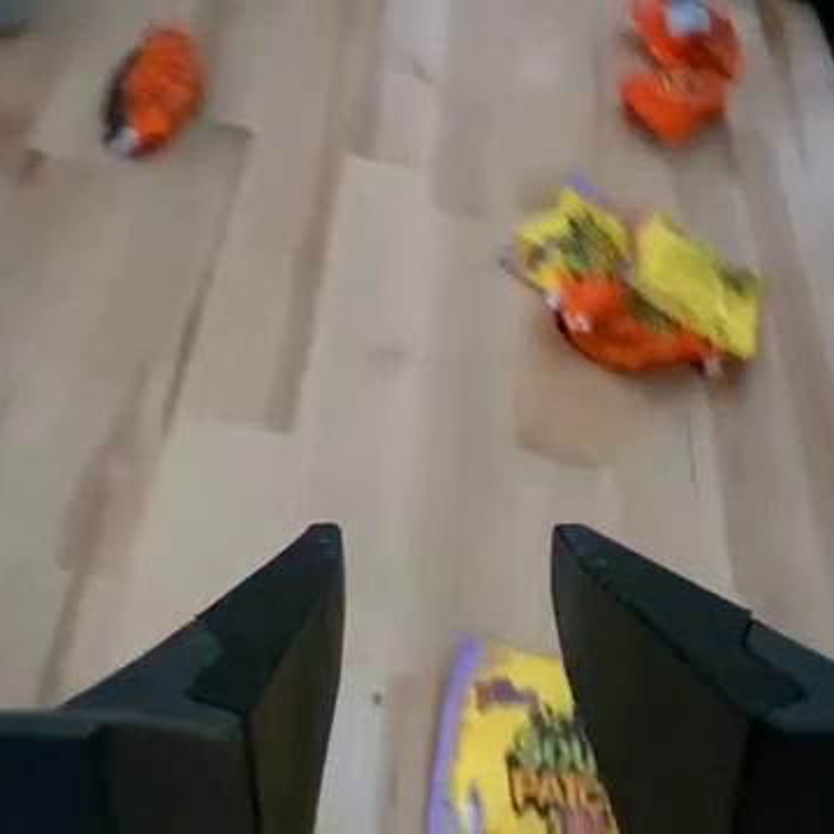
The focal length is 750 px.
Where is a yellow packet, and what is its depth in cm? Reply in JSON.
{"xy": [696, 288], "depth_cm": 35.0}
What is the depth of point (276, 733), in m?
0.066
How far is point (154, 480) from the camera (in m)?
0.256
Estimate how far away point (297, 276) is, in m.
0.312
